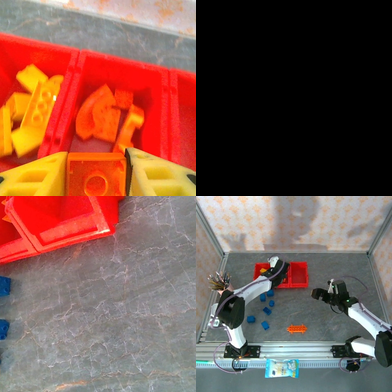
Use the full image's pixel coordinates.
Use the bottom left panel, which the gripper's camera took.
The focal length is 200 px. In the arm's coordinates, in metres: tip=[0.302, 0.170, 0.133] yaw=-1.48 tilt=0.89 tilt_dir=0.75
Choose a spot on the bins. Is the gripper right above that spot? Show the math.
Bins: at (61, 227)
Going straight down, the gripper lands at: (176, 351)
Error right in the picture ~ -0.106 m
Error up in the picture ~ 0.139 m
Picture right, in the arm's axes = (cos(yaw), sin(yaw)) = (cos(-1.48), sin(-1.48)) = (0.091, -0.996)
Picture up, in the arm's axes = (-sin(yaw), cos(yaw)) = (0.996, 0.091)
Move = error right * picture right + error up * picture up = -0.106 * (0.091, -0.996) + 0.139 * (0.996, 0.091) = (0.129, 0.118) m
Goal = tip + move = (0.302, 0.170) + (0.129, 0.118) = (0.431, 0.288) m
Length of the move = sqrt(0.129**2 + 0.118**2) = 0.175 m
Lined up (within 0.02 m)? 0.175 >= 0.02, so no
